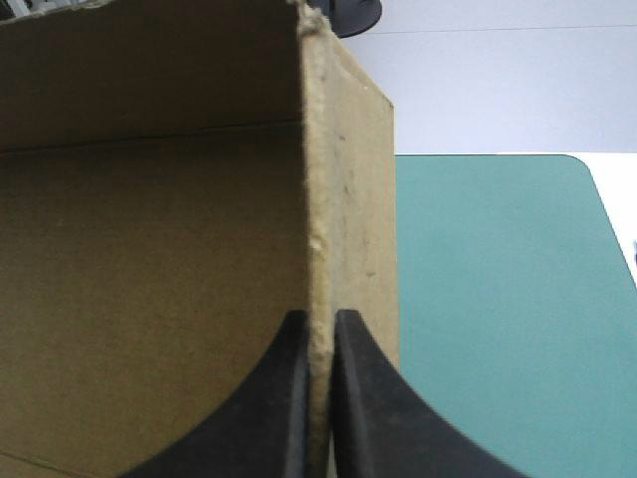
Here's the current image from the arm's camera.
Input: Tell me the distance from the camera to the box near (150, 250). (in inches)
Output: Roughly 10.1 in from the viewpoint.
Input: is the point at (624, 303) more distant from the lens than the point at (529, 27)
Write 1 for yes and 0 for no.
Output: 0
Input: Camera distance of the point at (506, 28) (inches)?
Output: About 97.3 in.
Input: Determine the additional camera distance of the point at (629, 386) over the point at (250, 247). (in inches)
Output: Around 9.8 in deeper.
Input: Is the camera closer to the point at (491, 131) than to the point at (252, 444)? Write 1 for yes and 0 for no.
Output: 0
